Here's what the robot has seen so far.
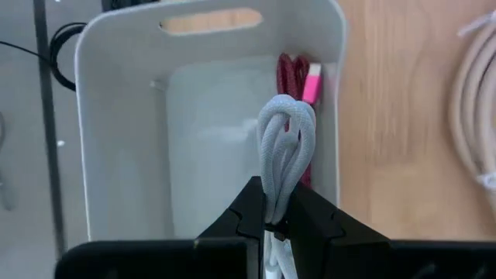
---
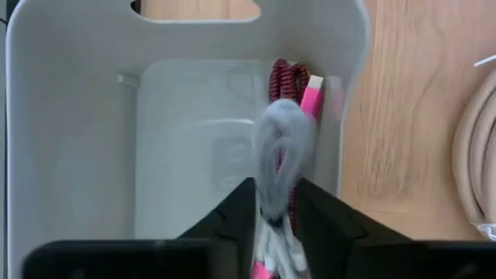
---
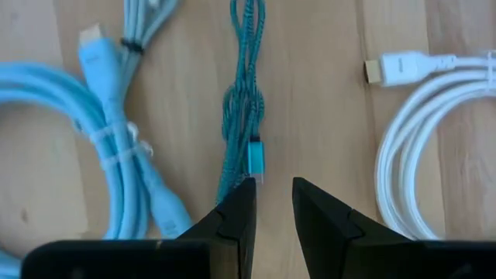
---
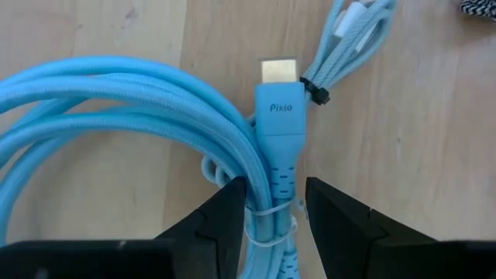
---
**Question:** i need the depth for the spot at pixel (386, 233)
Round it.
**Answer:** 0.06 m

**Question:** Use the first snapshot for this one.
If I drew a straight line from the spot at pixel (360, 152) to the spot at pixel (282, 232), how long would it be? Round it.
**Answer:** 0.11 m

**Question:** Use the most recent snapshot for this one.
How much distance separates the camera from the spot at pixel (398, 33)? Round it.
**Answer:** 0.11 m

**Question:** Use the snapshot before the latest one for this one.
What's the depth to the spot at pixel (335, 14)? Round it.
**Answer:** 0.16 m

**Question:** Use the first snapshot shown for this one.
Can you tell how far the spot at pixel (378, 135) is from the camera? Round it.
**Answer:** 0.17 m

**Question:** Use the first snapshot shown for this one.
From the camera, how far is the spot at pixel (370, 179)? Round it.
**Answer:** 0.18 m

